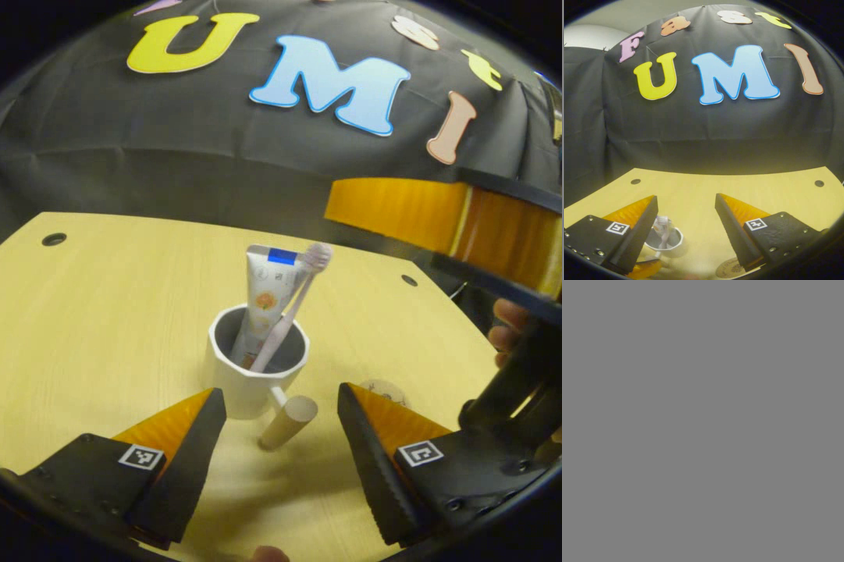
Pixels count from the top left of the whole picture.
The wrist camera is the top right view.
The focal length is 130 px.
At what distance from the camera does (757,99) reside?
46.7 centimetres

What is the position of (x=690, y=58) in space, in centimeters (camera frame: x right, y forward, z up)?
(-4.6, 51.8, 47.9)

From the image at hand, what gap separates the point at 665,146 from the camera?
709 mm

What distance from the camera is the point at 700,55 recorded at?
19.36 inches

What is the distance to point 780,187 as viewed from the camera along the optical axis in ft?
1.35

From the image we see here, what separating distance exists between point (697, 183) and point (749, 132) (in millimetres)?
354

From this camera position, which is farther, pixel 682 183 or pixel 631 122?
pixel 631 122

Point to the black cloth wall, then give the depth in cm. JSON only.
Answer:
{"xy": [707, 128], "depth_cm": 60.2}

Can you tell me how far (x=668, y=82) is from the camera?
0.60 m

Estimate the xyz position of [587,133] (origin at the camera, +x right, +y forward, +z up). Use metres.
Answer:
(-0.877, 0.643, 0.074)

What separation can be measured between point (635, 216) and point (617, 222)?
20 mm

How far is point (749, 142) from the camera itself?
539mm

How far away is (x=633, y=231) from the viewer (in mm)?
58

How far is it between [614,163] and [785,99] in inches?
49.08

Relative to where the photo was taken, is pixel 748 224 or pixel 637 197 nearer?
pixel 748 224

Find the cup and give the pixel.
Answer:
[670,241]

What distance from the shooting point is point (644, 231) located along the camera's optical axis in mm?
74

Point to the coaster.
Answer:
(730,268)

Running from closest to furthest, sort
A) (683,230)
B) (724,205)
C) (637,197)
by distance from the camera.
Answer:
1. (724,205)
2. (683,230)
3. (637,197)

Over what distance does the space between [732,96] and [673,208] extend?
558 mm
